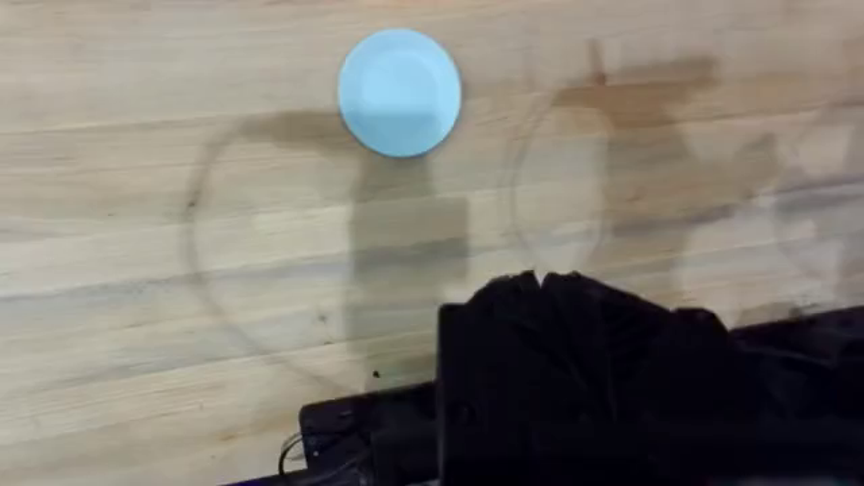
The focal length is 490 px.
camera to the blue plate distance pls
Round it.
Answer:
0.46 metres
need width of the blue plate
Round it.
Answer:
0.12 metres
